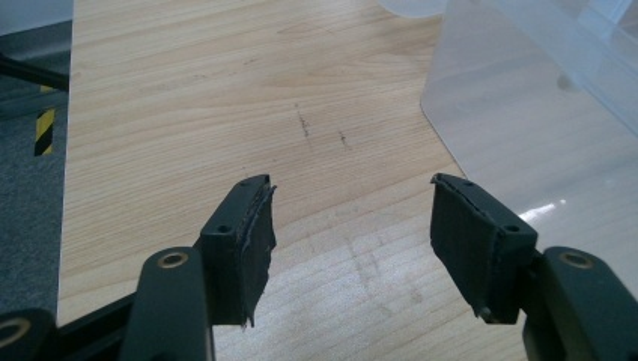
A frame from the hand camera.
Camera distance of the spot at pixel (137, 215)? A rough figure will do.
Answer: 18 cm.
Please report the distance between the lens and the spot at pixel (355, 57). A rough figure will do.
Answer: 24 cm.
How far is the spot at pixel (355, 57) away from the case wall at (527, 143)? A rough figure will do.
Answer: 14 cm.
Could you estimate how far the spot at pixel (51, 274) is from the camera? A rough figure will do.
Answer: 76 cm.
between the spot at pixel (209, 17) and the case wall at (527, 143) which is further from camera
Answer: The spot at pixel (209, 17).
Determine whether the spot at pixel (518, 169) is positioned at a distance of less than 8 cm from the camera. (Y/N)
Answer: N.
